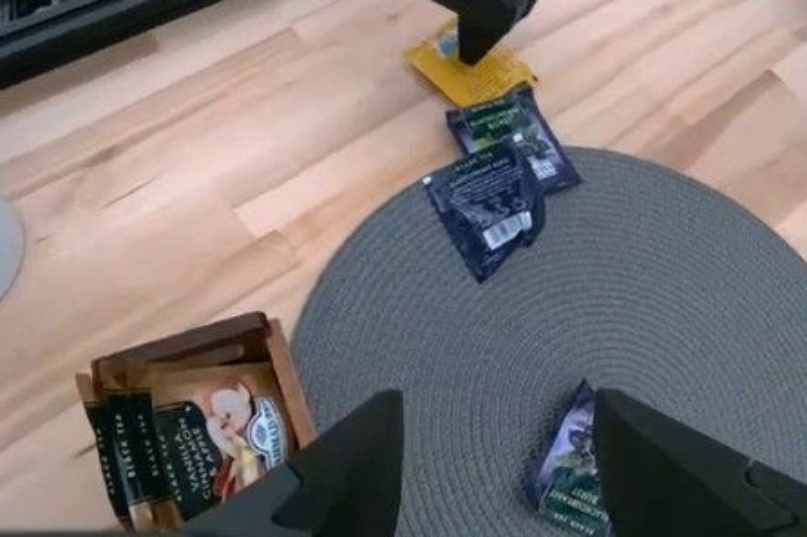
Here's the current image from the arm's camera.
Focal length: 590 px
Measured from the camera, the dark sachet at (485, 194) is 347 mm away.
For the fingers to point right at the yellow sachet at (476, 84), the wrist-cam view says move up.
